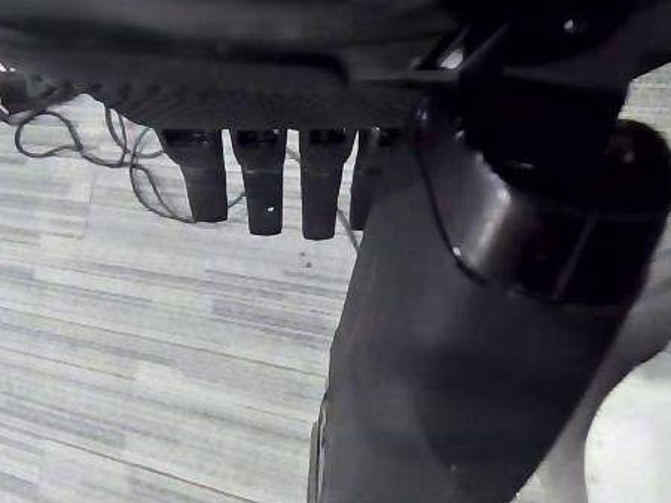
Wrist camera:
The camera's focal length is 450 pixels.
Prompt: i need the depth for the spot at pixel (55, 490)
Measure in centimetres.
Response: 70.5 cm

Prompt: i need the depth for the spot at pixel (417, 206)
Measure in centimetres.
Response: 5.7 cm

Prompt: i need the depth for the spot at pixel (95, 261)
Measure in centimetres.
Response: 72.4 cm

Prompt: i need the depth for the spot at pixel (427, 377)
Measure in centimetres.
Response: 6.2 cm

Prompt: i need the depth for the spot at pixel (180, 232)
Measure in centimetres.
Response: 68.6 cm

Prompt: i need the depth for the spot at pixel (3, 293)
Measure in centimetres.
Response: 76.9 cm

